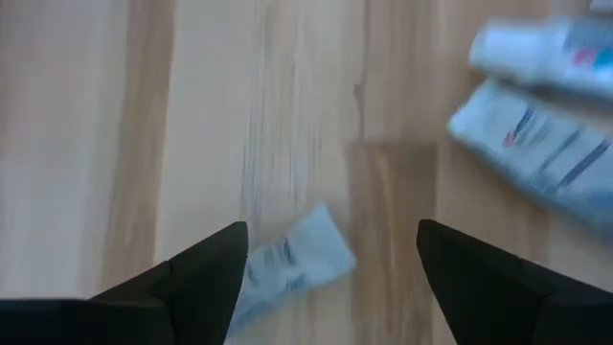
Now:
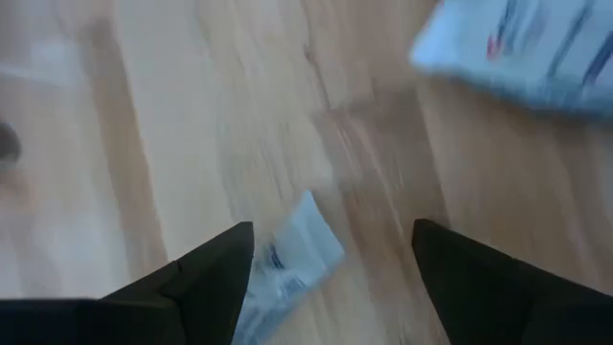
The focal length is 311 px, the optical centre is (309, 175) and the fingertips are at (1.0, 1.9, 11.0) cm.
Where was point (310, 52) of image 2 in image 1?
[360, 89]
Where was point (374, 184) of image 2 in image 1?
[381, 212]
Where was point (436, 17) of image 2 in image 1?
[473, 100]
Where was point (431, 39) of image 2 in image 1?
[467, 115]
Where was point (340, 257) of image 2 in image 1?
[350, 266]
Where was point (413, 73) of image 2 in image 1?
[442, 134]
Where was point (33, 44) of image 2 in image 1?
out of view
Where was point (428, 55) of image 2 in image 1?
[461, 126]
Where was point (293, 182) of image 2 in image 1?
[310, 193]
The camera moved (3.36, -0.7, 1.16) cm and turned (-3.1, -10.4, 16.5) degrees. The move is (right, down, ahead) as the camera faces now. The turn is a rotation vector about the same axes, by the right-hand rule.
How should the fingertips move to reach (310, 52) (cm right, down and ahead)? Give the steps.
Match in image 1: (360, 89)
Lens distortion: small
With the camera's turn undone = (360, 89) rotated by (3.1, 10.4, -16.5) degrees = (390, 47)
Parallax in x = 390 - 310 = 80 px
Pixels from centre = 390 - 309 = 81 px
Depth = (focal length * move right - pixels from centre * move ahead) / parallax = (311 * 3.36 - 81 * 1.16) / 80 = (1044.96 - 93.96) / 80 = 951 / 80 = 11.9 cm
Right of the camera = (x - centre x) * depth / focal length = (310 - 309) * 11.9 / 311 = 0.0 cm
Down from the camera = (y - centre y) * depth / focal length = (52 - 175) * 11.9 / 311 = -4.7 cm
Offset = (right, down, depth) - fingertips = (0.0, -4.7, 11.9) - (1.0, 1.9, 11.0) = (-1.0, -6.6, 0.9) cm
Between the fingers? no
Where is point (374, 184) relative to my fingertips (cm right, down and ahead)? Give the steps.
Match in image 1: (381, 212)
Lens distortion: small
With the camera's turn undone = (381, 212) rotated by (3.1, 10.4, -16.5) degrees = (448, 165)
Parallax in x = 448 - 374 = 74 px
Pixels from centre = 448 - 309 = 139 px
Depth = (focal length * move right - pixels from centre * move ahead) / parallax = (311 * 3.36 - 139 * 1.16) / 74 = (1044.96 - 161.24) / 74 = 883.72 / 74 = 11.9 cm
Right of the camera = (x - centre x) * depth / focal length = (374 - 309) * 11.9 / 311 = 2.5 cm
Down from the camera = (y - centre y) * depth / focal length = (184 - 175) * 11.9 / 311 = 0.3 cm
Offset = (right, down, depth) - fingertips = (2.5, 0.3, 11.9) - (1.0, 1.9, 11.0) = (1.5, -1.6, 0.9) cm
Between the fingers? maybe
